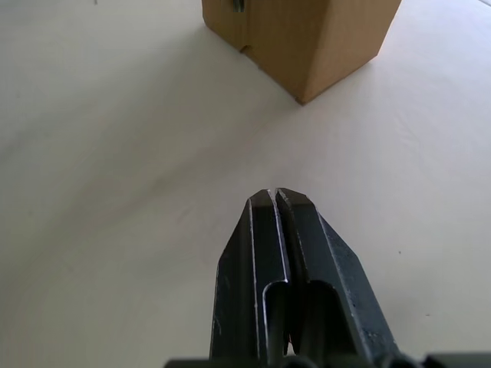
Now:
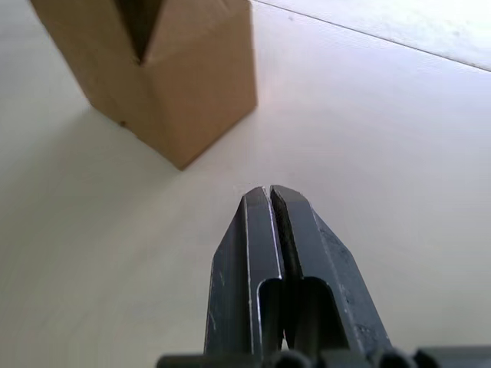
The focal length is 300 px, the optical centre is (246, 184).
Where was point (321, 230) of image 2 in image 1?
on the gripper
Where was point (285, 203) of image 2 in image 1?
on the gripper
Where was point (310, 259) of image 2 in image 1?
on the gripper
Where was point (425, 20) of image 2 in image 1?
out of view
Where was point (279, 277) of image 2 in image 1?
on the gripper
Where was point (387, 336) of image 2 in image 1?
on the gripper
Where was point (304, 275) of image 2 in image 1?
on the gripper
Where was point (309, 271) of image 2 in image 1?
on the gripper
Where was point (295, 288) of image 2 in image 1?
on the gripper
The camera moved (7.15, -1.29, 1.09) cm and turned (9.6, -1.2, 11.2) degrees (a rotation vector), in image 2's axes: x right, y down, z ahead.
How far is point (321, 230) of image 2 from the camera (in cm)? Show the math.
Same point in image 1: it moves with the camera, so can't triangulate
Depth by eye ~ 7.1 cm
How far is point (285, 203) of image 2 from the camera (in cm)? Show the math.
Same point in image 1: it moves with the camera, so can't triangulate
Depth by eye ~ 7.8 cm
